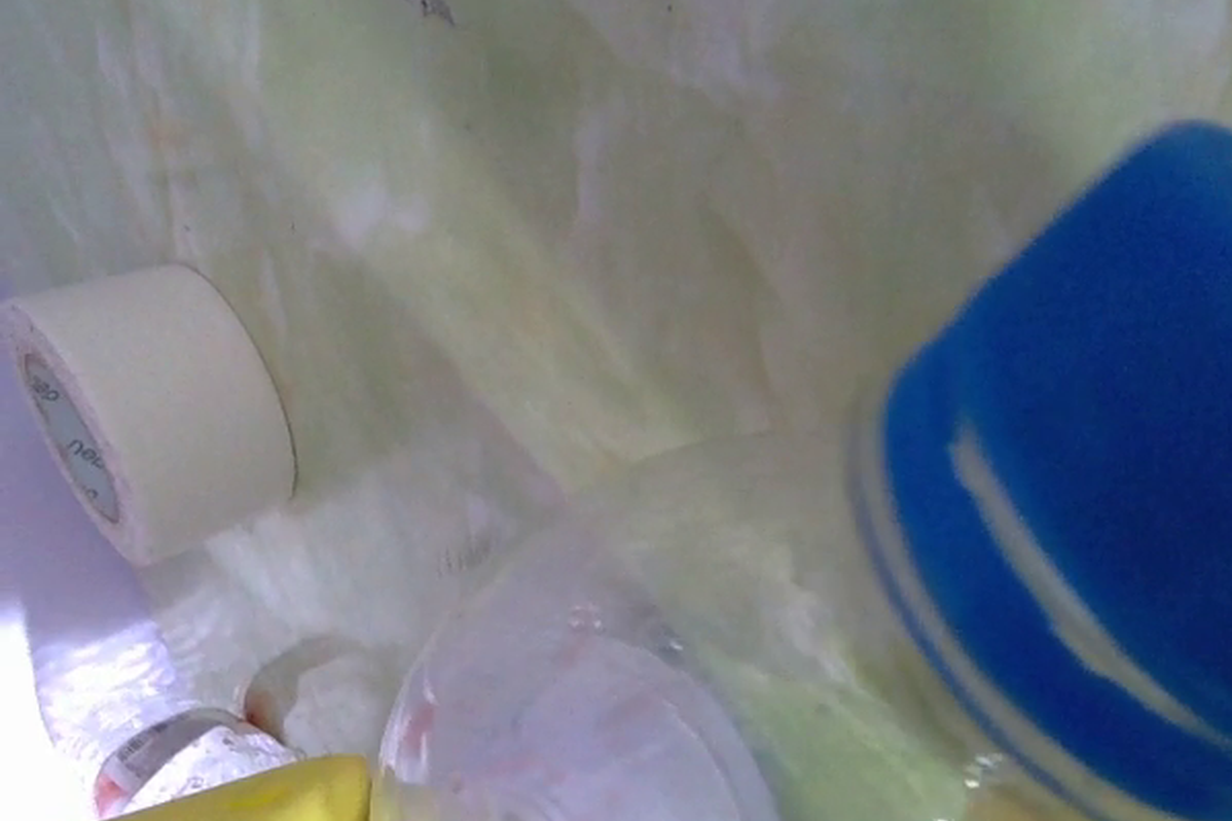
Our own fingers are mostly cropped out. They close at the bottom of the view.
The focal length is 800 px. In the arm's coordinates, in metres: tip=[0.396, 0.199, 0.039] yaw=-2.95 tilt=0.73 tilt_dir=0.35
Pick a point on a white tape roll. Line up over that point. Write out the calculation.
White tape roll: at (157, 412)
Going straight down, the gripper lands at: (678, 788)
Offset right in the picture ≈ -0.137 m
Offset up in the picture ≈ 0.008 m
Picture right, in the arm's axes = (cos(yaw), sin(yaw)) = (cos(-2.95), sin(-2.95)) = (-0.982, -0.190)
Picture up, in the arm's axes = (-sin(yaw), cos(yaw)) = (0.190, -0.982)
Move = offset right × picture right + offset up × picture up = -0.137 × (-0.982, -0.190) + 0.008 × (0.190, -0.982) = (0.136, 0.018) m
Target = tip + move = (0.396, 0.199) + (0.136, 0.018) = (0.532, 0.217) m
Length of the move = √(0.136² + 0.018²) = 0.137 m
Lined up already (within 0.02 m)? 0.137 ≥ 0.02, so no
